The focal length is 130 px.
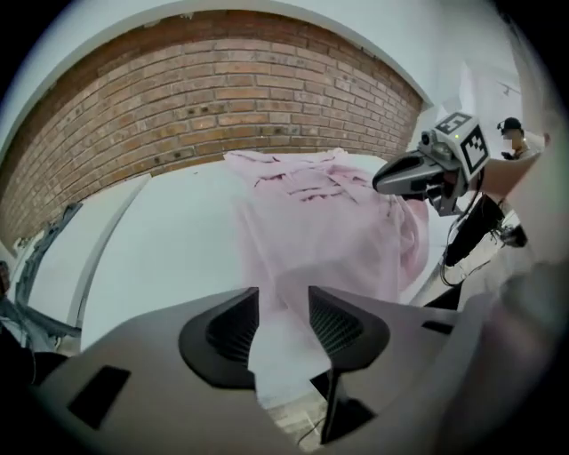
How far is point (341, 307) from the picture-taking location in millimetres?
60

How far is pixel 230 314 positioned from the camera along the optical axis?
63 millimetres

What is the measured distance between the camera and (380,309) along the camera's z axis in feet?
0.165

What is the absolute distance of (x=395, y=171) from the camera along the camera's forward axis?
0.155 meters

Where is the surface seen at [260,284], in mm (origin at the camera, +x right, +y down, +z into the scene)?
(-30, 75, 160)

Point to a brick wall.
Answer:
(222, 97)

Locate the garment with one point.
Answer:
(329, 222)

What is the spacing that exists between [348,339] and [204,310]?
0.242ft

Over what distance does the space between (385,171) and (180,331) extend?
0.262m

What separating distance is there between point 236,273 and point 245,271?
0.013m

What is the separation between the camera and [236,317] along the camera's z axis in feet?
0.224

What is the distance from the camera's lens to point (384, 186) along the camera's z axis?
0.512 feet

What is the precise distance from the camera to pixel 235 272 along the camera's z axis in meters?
0.168

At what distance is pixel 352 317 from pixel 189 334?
0.230ft

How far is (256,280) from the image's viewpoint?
16.4cm

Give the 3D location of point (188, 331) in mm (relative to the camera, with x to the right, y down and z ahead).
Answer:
(-39, 43, 39)
